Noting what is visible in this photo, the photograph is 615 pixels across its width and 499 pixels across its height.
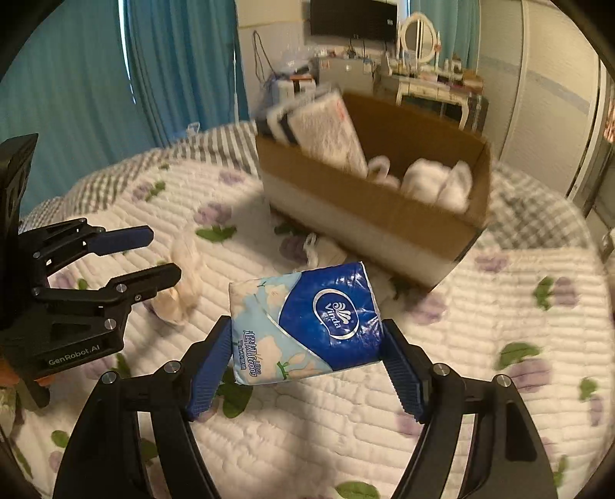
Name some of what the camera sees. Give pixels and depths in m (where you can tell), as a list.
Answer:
- cardboard box [368, 214]: 0.183 m
- tissue pack [307, 326]: 0.102 m
- bed [518, 291]

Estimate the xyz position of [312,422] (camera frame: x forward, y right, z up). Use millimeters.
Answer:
(146, 4, -122)

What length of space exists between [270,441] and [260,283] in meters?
0.121

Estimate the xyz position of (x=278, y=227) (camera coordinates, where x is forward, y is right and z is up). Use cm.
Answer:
(27.2, -3.2, 3.5)

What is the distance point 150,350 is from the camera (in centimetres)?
17.4

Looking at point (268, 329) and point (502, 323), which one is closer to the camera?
point (268, 329)

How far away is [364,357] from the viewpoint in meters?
0.097

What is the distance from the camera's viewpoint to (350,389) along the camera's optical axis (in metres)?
0.166

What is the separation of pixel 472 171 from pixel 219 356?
0.338 metres

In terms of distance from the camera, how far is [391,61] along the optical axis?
133.5 centimetres

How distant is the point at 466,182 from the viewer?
20.5cm

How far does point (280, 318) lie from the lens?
0.345ft

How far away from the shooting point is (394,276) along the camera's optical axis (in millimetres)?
226

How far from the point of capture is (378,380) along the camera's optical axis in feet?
0.553

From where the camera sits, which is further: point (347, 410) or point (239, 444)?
point (347, 410)

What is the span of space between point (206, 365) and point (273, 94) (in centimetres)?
183.3

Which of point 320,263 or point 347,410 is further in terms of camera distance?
point 320,263

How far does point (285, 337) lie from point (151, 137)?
2.273m
